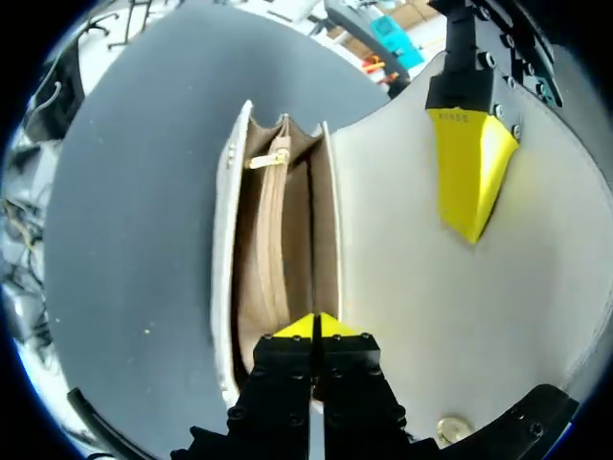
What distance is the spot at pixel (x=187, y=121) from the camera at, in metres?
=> The camera is 0.171 m from the spot at pixel (x=187, y=121).
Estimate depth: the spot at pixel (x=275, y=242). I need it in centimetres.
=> 10.6 cm, roughly.
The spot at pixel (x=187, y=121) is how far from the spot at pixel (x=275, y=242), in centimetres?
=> Around 19.9 cm, point to point.
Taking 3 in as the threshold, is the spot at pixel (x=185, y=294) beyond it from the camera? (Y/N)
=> Y
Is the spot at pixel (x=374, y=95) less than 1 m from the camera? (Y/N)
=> Y
